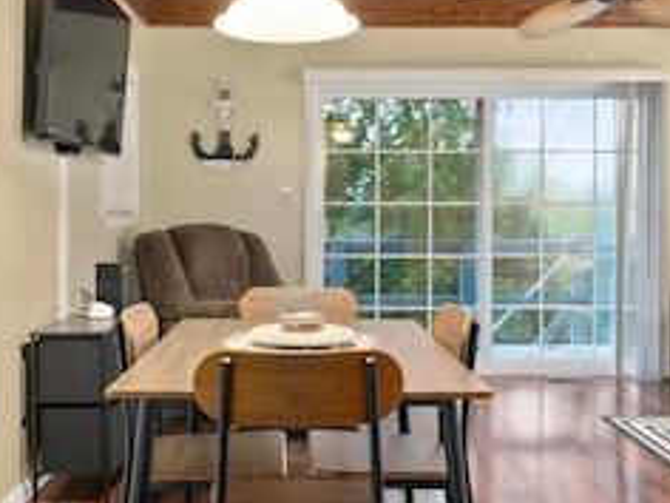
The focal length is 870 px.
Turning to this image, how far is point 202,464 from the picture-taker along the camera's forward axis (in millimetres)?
2333

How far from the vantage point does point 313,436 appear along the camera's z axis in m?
2.54

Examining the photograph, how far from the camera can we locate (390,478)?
86.2 inches

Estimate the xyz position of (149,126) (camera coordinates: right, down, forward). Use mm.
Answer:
(-1254, -839, 5735)

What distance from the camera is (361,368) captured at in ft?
5.78

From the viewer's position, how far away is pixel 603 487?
11.9 feet

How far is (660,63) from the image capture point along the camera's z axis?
230 inches

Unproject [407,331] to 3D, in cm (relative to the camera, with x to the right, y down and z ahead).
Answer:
(24, 27, 300)

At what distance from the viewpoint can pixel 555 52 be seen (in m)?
5.82

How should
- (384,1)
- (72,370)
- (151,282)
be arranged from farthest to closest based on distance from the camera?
1. (384,1)
2. (151,282)
3. (72,370)

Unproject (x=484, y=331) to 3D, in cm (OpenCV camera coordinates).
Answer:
(99, 53, 595)

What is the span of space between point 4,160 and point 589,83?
4041 millimetres

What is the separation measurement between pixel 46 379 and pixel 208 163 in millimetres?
2743

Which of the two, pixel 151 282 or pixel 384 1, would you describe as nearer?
pixel 151 282

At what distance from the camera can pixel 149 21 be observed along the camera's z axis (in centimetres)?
548

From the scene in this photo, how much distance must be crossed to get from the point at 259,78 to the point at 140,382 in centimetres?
403

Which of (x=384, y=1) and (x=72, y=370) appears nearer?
(x=72, y=370)

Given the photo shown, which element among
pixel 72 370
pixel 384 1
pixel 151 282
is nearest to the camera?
pixel 72 370

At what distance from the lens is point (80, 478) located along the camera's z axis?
3695 millimetres

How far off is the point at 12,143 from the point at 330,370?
6.39ft

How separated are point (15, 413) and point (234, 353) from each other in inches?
68.5

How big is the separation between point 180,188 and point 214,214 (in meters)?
0.28

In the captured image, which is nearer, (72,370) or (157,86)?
(72,370)
